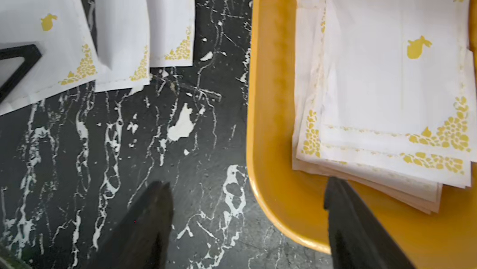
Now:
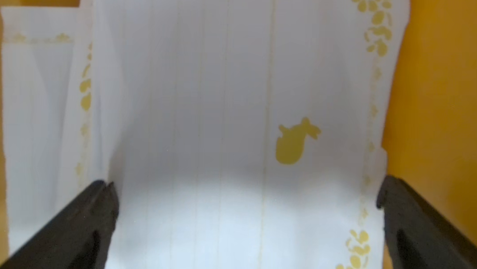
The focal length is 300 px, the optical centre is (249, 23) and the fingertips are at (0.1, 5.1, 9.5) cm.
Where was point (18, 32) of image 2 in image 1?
[301, 5]
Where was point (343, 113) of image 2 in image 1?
[442, 32]
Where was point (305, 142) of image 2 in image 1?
[423, 48]
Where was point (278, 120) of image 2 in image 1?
[407, 38]
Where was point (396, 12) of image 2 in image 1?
out of view
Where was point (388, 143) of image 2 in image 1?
[471, 47]
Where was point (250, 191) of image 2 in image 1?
[395, 72]
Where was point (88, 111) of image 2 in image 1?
[323, 33]
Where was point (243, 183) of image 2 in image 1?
[391, 68]
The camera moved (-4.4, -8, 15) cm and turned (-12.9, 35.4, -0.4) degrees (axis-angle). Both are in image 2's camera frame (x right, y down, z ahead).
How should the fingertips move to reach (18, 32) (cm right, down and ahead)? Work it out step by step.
Same point in image 1: (301, 5)
Lens distortion: small
Without the rotation = (301, 5) rotated by (12.9, -35.4, 0.4) degrees = (103, -73)
Parallax in y = -73 - 32 = -105 px
Pixels from centre = -73 - 23 = -96 px
Depth = (focal length * move down - pixels from centre * move ahead) / parallax = (300 * (-8) - (-96) * 15) / (-105) = (-2400 - (-1440)) / (-105) = -960 / (-105) = 9.1 cm
Right of the camera = (x - centre x) * depth / focal length = (18 - 249) * 9.1 / 300 = -7.0 cm
Down from the camera = (y - centre y) * depth / focal length = (32 - 23) * 9.1 / 300 = 0.3 cm
Offset = (right, down, depth) - fingertips = (-7.0, 0.3, 9.1) - (0.1, 5.1, 9.5) = (-7.1, -4.8, -0.4) cm
Is that point where the fingertips would close? no
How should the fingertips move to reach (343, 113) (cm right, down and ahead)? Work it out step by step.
Same point in image 1: (442, 32)
Lens distortion: small
Without the rotation = (442, 32) rotated by (12.9, -35.4, 0.4) degrees = (236, -34)
Parallax in y = -34 - 113 = -147 px
Pixels from centre = -34 - 23 = -57 px
Depth = (focal length * move down - pixels from centre * move ahead) / parallax = (300 * (-8) - (-57) * 15) / (-147) = (-2400 - (-855)) / (-147) = -1545 / (-147) = 10.5 cm
Right of the camera ~ 3.3 cm
Down from the camera ~ 2.9 cm
Offset = (right, down, depth) - fingertips = (3.3, 2.9, 10.5) - (0.1, 5.1, 9.5) = (3.2, -2.2, 1.0) cm
Is that point where the fingertips would close? no
